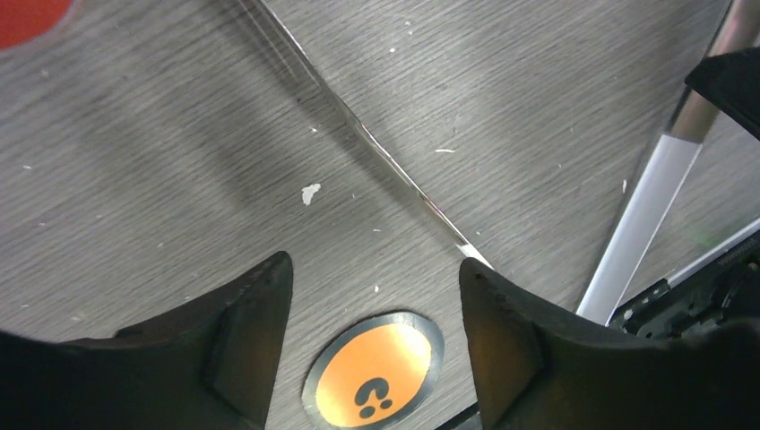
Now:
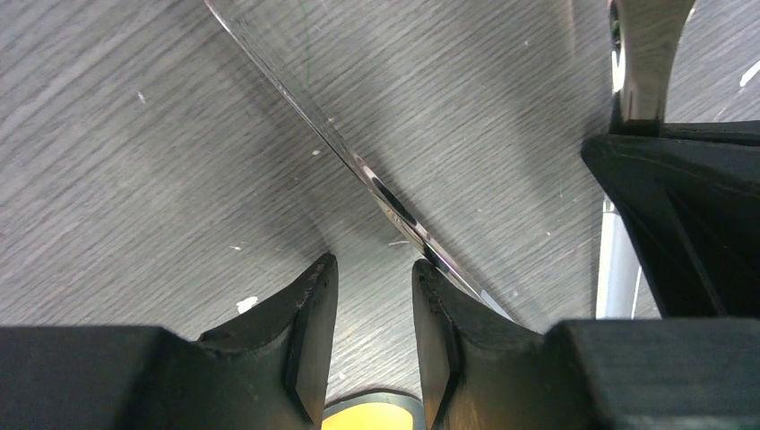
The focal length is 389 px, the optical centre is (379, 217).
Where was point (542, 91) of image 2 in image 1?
[563, 32]
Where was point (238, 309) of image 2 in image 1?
[302, 195]
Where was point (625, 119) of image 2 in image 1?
moved
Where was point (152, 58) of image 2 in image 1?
out of view
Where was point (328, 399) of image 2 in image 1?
[360, 315]
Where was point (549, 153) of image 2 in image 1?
[564, 88]
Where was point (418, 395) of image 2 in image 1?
[440, 324]
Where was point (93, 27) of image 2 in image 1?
out of view
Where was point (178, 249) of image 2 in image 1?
[266, 121]
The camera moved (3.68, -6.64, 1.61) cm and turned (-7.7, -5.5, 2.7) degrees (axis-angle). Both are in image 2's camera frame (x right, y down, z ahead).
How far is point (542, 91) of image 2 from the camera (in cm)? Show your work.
In image 1: (563, 32)
Lens distortion: small
With the camera's turn undone = (563, 32) rotated by (7.7, 5.5, -2.7) degrees = (617, -61)
Shift in y = -61 - 91 = -152 px
Pixels from centre = -61 - 217 = -278 px
Depth = (focal length * move down - pixels from centre * move ahead) / shift = (389 * (-6.64) - (-278) * 1.61) / (-152) = (-2582.96 - (-447.58)) / (-152) = -2135.38 / (-152) = 14.0 cm
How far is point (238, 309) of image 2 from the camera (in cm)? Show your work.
In image 1: (302, 195)
Lens distortion: small
With the camera's turn undone = (302, 195) rotated by (7.7, 5.5, -2.7) degrees = (337, 145)
Shift in y = 145 - 309 = -164 px
Pixels from centre = 145 - 217 = -72 px
Depth = (focal length * move down - pixels from centre * move ahead) / shift = (389 * (-6.64) - (-72) * 1.61) / (-164) = (-2582.96 - (-115.92)) / (-164) = -2467.04 / (-164) = 15.0 cm
